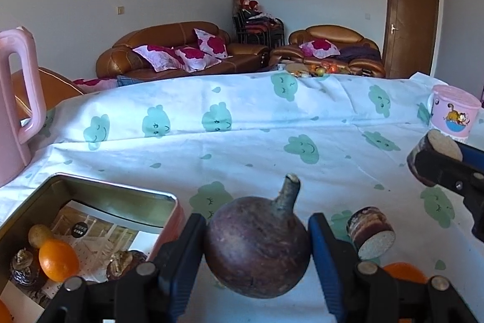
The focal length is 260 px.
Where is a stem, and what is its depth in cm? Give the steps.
Position in the image: (285, 199)
Opposite edges: (282, 210), (292, 174)
Span in pixels = √((292 - 282)² + (210 - 174)²) = 37 px
True span ≈ 1.6 cm
Distance = focal length · true span / span in pixels = 260 · 1.6 / 37 = 11.2 cm
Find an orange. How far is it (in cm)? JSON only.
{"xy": [58, 260], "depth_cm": 13.5}
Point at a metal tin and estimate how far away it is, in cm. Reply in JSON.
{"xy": [151, 207], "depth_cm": 19.2}
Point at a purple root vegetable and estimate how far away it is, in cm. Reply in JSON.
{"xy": [255, 243], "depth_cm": 9.5}
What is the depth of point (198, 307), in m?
0.146
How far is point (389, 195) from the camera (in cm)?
24.9
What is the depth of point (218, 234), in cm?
10.0
